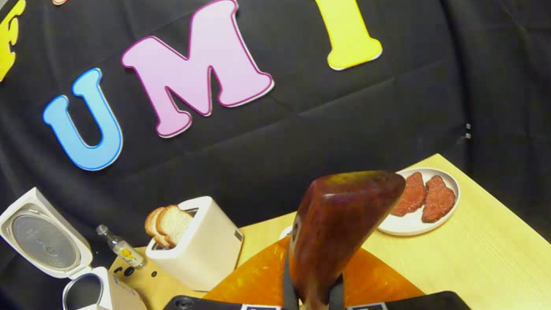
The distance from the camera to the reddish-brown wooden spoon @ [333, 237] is 71 mm.
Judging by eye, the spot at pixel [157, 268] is 614 mm from the camera.
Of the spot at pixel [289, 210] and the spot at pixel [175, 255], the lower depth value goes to the spot at pixel [175, 255].
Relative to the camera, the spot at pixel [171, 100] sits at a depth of 611 mm.
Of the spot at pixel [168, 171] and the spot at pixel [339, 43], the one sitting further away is the spot at pixel [168, 171].
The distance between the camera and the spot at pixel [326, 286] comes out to 88 mm.
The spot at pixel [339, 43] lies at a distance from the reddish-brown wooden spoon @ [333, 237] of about 625 mm.
